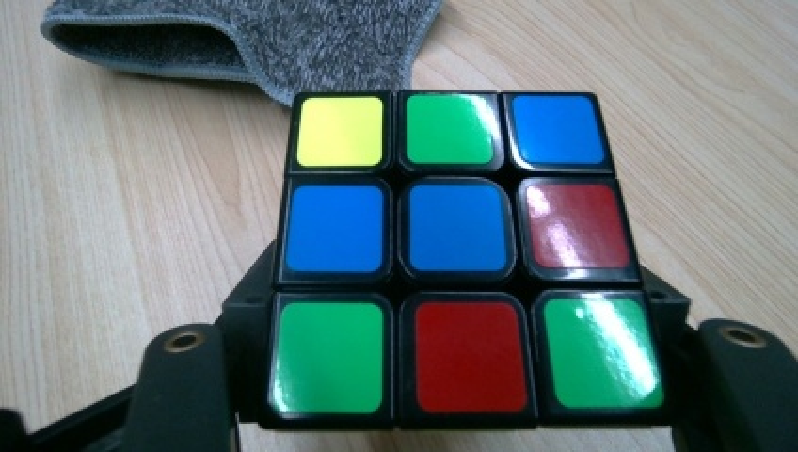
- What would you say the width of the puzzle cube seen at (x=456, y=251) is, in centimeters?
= 6.3
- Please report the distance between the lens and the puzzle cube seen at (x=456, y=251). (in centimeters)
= 7.0
